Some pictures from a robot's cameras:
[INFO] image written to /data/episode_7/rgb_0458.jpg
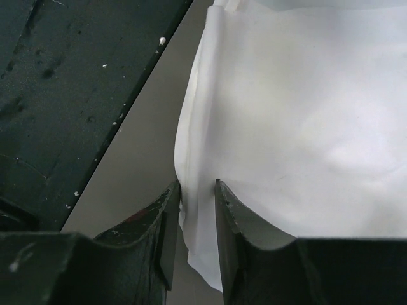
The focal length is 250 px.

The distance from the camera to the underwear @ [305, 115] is 0.145 meters.
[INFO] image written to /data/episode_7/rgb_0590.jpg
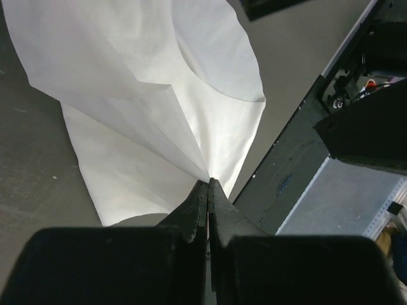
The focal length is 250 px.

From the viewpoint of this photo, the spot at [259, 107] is 0.272 meters away.
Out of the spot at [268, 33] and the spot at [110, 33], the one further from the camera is the spot at [268, 33].
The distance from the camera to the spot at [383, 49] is 0.293 meters.
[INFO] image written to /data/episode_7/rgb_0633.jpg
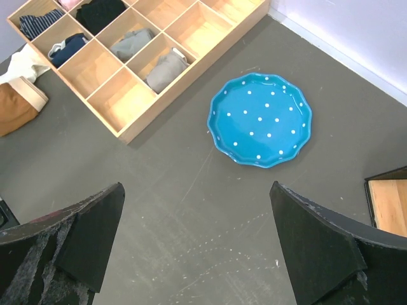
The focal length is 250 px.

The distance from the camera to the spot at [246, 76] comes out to 0.508 meters.
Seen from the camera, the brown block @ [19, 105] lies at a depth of 0.540 meters.
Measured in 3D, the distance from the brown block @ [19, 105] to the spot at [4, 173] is 0.153 meters.
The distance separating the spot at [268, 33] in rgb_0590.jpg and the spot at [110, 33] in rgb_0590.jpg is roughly 0.148 meters.
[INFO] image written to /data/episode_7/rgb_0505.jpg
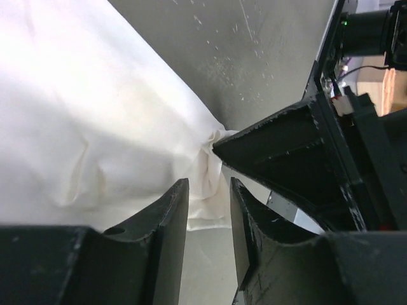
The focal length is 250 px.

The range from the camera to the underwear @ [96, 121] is 0.118 meters.
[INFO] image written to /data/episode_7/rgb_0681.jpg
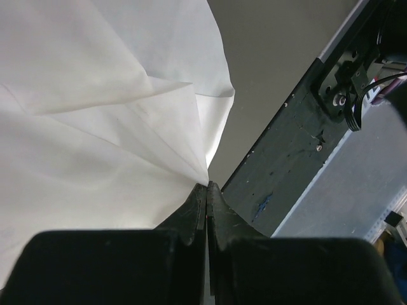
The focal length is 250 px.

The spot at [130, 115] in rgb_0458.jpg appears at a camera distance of 0.141 meters.
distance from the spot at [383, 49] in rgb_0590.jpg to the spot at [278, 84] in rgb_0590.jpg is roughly 0.141 meters
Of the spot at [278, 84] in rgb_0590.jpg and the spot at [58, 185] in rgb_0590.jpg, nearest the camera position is the spot at [58, 185] in rgb_0590.jpg.
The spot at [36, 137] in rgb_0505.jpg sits 0.100 meters from the camera.
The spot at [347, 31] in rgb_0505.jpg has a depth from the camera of 0.363 meters.
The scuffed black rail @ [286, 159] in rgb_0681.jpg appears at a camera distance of 0.249 meters.
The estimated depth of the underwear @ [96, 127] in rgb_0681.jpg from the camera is 0.138 meters.
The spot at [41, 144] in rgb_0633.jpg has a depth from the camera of 0.543 meters.
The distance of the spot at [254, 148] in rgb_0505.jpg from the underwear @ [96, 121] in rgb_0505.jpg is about 0.095 meters.
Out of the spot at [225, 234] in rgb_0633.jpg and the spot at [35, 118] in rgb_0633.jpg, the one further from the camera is the spot at [35, 118] in rgb_0633.jpg.
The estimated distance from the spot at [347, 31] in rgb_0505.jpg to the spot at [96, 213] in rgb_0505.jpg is 0.411 meters.
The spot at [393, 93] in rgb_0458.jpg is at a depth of 0.144 meters.
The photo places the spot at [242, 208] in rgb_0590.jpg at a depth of 0.319 meters.
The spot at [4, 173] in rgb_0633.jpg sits 0.534 meters from the camera.
